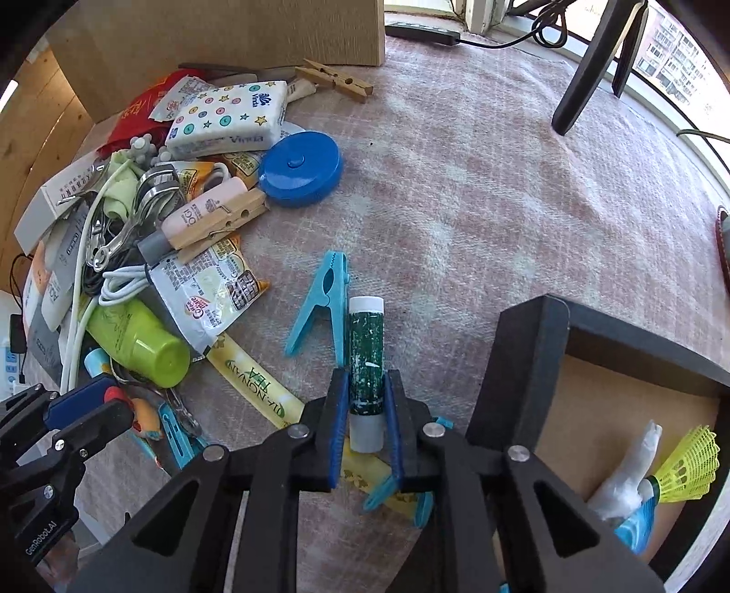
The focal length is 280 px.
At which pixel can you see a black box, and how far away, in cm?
[525,361], 8.5 cm

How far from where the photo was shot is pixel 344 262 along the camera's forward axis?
133 mm

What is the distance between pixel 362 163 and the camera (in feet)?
0.490

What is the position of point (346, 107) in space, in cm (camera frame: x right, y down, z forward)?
(-1.4, -13.6, 15.9)

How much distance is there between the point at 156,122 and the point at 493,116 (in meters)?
0.263

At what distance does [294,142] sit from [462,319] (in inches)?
5.42

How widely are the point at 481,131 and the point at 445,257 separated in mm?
95

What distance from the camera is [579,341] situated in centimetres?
9.1

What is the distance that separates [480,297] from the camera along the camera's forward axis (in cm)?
13.2

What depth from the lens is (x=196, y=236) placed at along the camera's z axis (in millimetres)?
122

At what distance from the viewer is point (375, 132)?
152 millimetres

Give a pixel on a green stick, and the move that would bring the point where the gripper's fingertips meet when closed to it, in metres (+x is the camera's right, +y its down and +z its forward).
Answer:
(366, 356), offset (-0.001, -0.015, -0.012)

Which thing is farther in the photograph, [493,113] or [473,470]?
[493,113]

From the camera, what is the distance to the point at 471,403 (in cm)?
12.5

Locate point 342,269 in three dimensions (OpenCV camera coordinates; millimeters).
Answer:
(-11, -16, 130)

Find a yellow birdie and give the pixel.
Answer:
(689, 465)

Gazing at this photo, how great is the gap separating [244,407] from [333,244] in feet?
0.334

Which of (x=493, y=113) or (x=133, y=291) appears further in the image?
(x=493, y=113)

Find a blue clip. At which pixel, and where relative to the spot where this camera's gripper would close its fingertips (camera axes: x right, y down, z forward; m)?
(337, 305), offset (-0.014, -0.036, -0.002)

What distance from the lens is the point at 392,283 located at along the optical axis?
13.7cm

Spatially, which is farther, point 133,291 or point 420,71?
point 420,71
